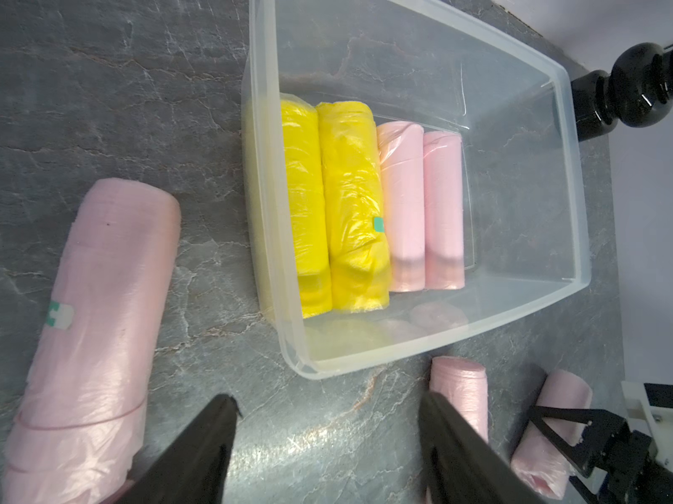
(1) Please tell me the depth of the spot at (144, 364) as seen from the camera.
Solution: 13.9 centimetres
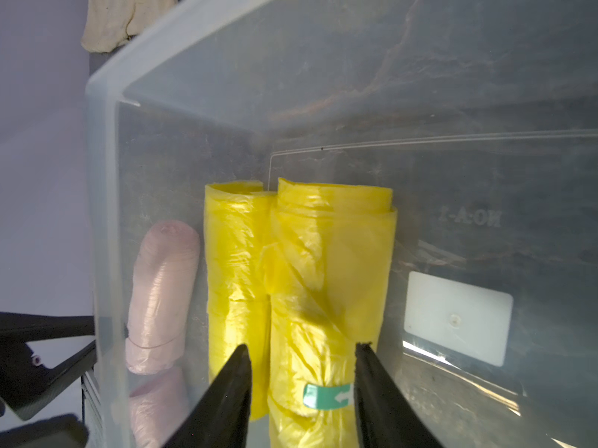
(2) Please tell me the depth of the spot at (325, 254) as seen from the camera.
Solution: 9.7 centimetres
